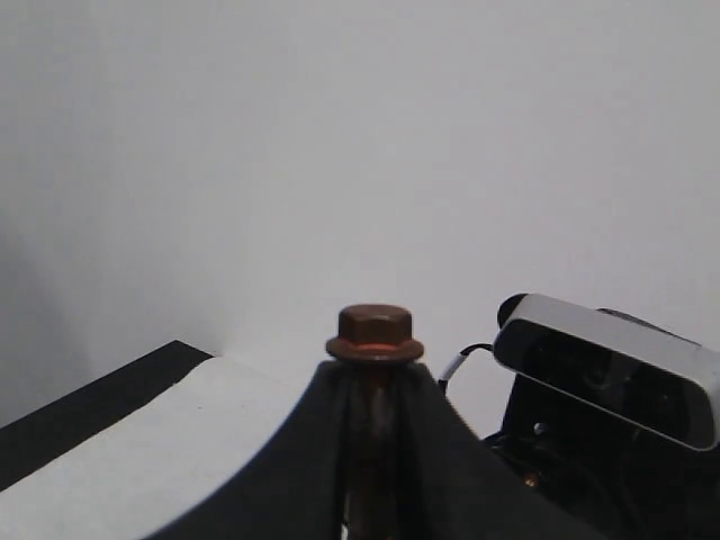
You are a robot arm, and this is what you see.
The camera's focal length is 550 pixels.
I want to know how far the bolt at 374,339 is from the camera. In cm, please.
11.2 cm
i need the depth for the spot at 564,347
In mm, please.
197 mm
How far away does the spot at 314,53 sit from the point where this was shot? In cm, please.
58.7 cm
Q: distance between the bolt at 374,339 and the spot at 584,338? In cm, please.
10.8 cm
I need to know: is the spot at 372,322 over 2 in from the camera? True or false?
True
